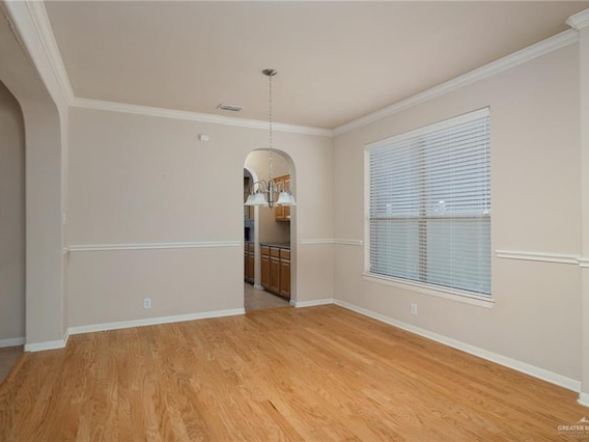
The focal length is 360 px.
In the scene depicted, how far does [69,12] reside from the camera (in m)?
2.42

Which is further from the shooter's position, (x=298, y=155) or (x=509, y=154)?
(x=298, y=155)

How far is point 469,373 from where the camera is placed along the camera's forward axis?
3.13 m

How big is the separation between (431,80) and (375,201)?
1753mm

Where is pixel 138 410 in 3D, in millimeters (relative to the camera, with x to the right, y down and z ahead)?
(-1094, 1326, 2470)

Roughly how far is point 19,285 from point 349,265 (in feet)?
13.5

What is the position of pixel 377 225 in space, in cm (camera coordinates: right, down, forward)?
(115, 6, 495)

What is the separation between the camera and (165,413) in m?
2.43

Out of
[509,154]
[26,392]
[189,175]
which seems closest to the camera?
[26,392]

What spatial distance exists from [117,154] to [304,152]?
266 centimetres

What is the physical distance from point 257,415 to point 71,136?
373 cm

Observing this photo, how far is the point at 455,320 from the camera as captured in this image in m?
3.75

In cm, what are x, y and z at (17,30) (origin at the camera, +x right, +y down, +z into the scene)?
(-161, -110, 202)

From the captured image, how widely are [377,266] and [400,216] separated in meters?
0.81

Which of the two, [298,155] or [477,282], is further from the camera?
[298,155]

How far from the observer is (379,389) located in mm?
2817

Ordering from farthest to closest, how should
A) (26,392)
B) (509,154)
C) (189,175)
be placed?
(189,175) → (509,154) → (26,392)

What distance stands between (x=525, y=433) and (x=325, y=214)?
389 cm

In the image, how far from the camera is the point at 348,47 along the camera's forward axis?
2.99 metres

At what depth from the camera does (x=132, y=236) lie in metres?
4.45

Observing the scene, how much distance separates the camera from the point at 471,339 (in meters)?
3.59

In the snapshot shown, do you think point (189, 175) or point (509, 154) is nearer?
point (509, 154)

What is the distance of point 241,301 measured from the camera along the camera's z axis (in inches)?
201
